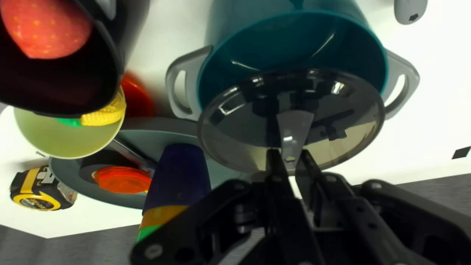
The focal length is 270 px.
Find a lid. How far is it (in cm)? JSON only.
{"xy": [319, 101], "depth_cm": 14.2}
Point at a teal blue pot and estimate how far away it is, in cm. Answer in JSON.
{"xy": [270, 35], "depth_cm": 21.7}
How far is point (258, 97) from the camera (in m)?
0.136
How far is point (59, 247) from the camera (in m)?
1.057
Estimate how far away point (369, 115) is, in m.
0.158
